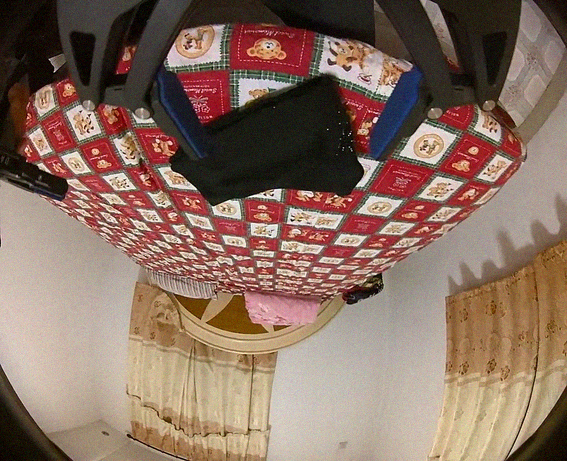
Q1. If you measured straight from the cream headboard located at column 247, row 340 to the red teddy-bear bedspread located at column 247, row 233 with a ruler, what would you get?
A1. 1.47 m.

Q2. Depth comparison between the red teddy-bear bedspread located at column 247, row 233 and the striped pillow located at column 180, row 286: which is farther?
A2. The striped pillow.

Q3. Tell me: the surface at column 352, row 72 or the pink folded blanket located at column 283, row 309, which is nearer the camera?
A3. The surface at column 352, row 72.

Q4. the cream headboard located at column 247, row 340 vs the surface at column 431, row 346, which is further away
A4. The cream headboard located at column 247, row 340.

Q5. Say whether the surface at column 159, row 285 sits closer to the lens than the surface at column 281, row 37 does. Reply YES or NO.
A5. NO.

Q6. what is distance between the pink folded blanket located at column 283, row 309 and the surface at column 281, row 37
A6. 1.54 m.

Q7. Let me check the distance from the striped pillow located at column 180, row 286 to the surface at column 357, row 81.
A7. 1.73 m.

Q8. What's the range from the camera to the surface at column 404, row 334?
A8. 1.50 m.

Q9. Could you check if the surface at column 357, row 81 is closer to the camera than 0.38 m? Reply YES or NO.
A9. YES.

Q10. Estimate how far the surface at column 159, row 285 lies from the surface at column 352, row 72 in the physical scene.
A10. 1.96 m.

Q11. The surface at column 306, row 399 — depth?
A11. 1.48 m.

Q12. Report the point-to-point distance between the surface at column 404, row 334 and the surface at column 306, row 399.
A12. 1.07 m.

